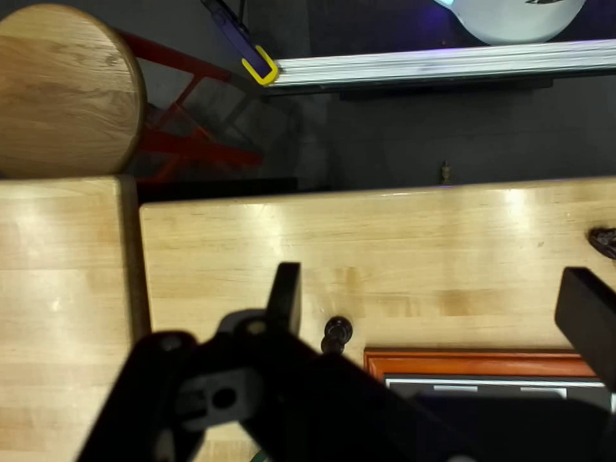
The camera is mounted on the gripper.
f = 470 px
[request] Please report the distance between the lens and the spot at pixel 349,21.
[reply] 550 mm
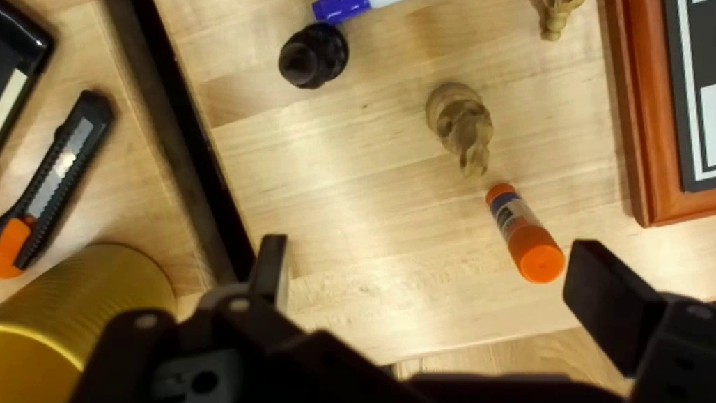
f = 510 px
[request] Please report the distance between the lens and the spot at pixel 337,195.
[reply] 309 mm
